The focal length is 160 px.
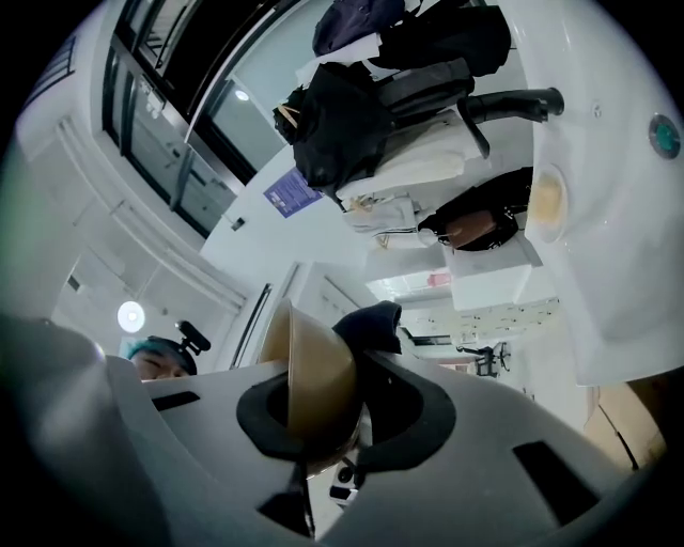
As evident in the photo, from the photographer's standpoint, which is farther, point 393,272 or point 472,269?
point 393,272

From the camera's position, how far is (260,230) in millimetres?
1536

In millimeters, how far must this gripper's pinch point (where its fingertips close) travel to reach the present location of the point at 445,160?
665

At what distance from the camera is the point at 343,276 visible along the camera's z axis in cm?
194.2

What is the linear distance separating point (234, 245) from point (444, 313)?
254.6cm

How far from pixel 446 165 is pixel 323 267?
1591mm

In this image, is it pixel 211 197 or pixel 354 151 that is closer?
pixel 354 151

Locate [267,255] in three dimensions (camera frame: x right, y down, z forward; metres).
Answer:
(-1.051, -0.210, 1.903)

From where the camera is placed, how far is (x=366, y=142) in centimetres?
47.6

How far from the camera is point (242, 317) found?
8.871 ft

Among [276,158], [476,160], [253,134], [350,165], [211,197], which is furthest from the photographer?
[211,197]

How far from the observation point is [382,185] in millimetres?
627

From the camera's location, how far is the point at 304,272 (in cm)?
179.7

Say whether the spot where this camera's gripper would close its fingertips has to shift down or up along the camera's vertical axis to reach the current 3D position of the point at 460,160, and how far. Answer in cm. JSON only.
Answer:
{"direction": "up", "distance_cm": 45.0}

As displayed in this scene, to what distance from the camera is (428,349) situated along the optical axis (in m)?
4.220

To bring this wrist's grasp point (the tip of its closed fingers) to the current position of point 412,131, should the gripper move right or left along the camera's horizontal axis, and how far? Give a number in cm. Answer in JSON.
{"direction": "right", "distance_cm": 29.6}

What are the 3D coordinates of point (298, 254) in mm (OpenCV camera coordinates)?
(-586, -199, 1762)

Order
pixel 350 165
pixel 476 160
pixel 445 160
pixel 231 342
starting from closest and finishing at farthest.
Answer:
pixel 445 160 → pixel 350 165 → pixel 476 160 → pixel 231 342

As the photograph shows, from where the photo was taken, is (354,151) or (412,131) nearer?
(354,151)

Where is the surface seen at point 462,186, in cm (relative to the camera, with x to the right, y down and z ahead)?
(68.1, -52.7, 80.3)

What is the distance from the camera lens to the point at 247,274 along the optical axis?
2478mm

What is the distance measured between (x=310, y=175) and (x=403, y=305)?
4.184 feet

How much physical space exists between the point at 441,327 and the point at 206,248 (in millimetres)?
3503

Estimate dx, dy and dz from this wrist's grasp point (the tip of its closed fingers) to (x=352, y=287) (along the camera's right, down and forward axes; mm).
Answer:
(26, 153, 2019)

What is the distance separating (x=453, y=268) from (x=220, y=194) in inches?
108.64

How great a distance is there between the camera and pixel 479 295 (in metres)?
0.940

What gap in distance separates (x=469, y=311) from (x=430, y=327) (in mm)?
524
